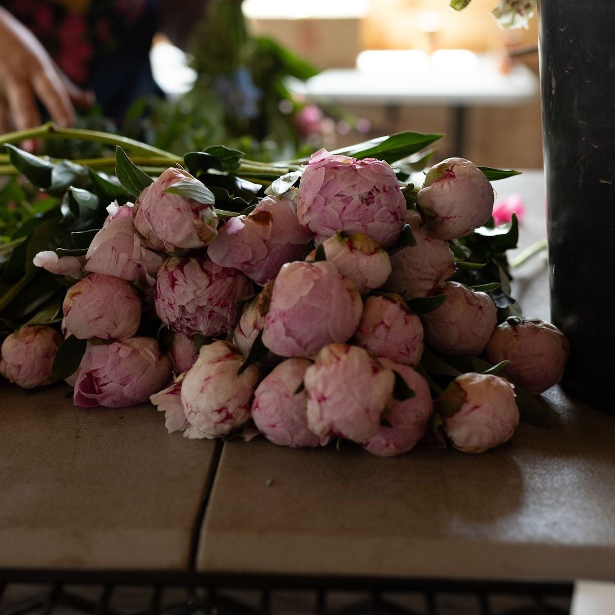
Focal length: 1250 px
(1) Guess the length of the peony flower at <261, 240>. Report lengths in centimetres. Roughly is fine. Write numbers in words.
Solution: Five centimetres.
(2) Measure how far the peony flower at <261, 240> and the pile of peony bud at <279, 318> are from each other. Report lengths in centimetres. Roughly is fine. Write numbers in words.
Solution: Six centimetres.
